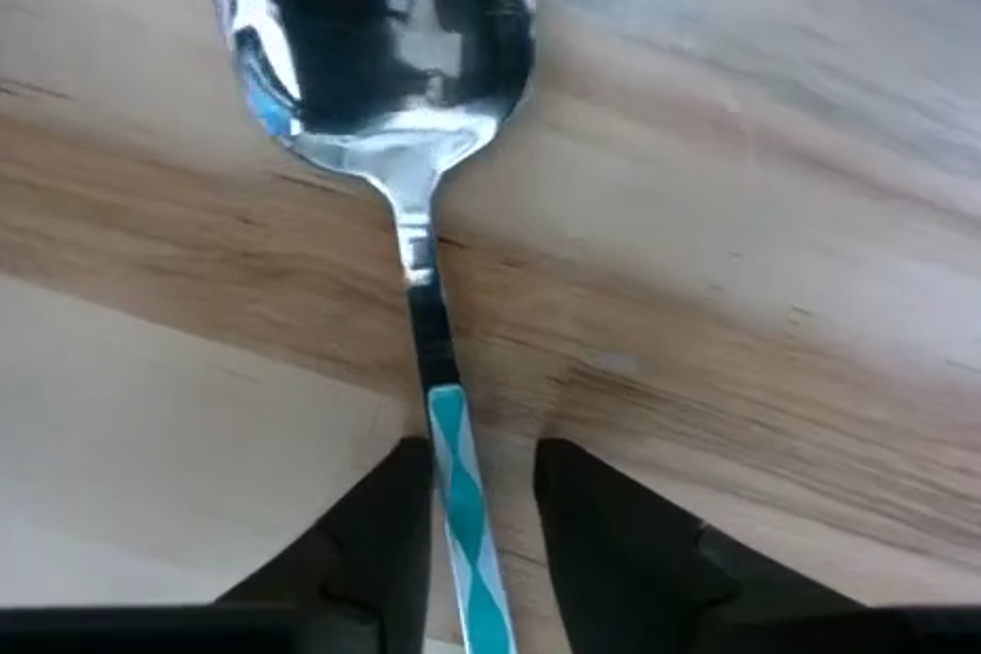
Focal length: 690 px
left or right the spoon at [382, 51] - Left.
